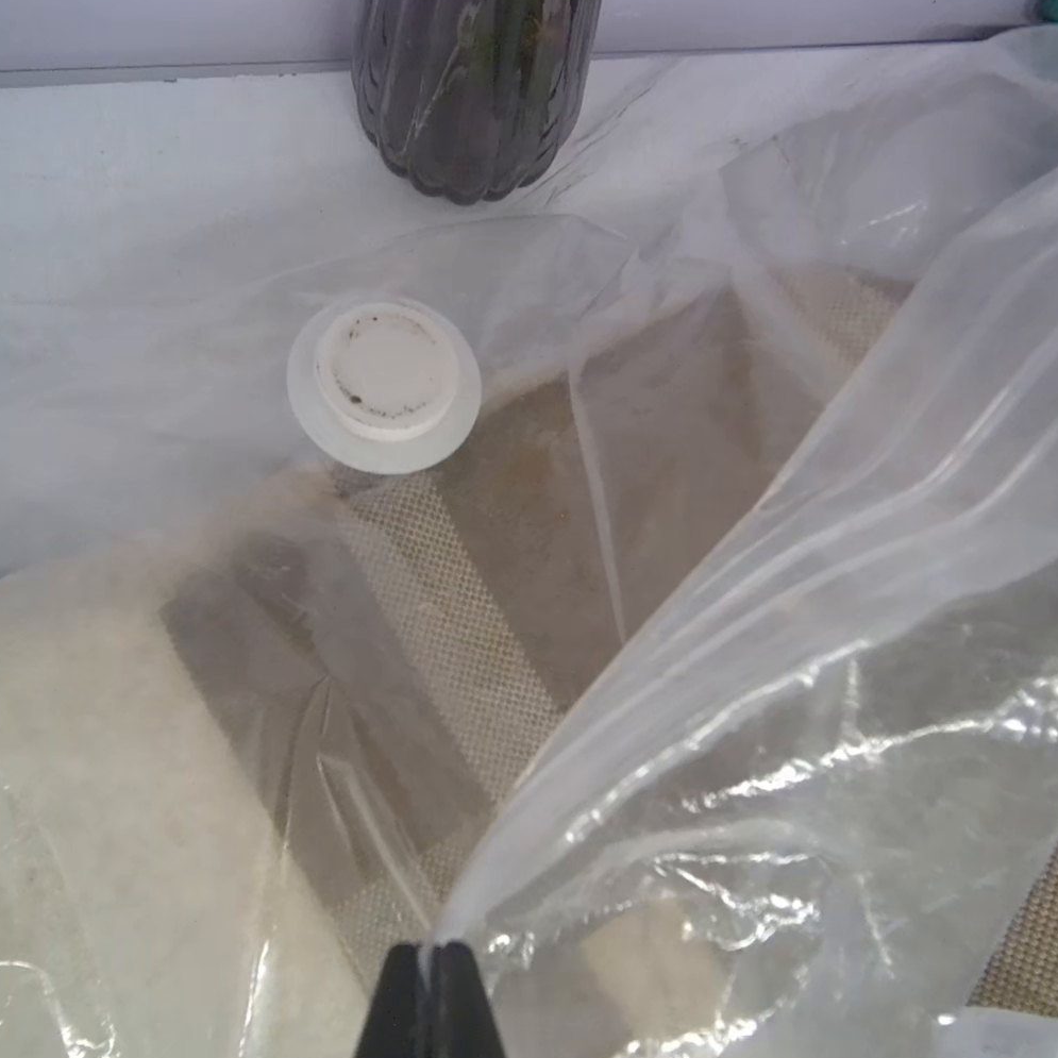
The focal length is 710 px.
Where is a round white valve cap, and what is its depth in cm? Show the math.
Position in the image: (384, 369)
Edges: (288, 387), (480, 387)
Size in pixels = 480 - 288 = 192 px
Physical size ≈ 7.5 cm
Distance = focal length · physical size / size in pixels = 710 · 7.5 / 192 = 27.7 cm
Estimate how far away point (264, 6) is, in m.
0.33
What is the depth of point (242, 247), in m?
0.32
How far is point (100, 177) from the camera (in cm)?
31.6
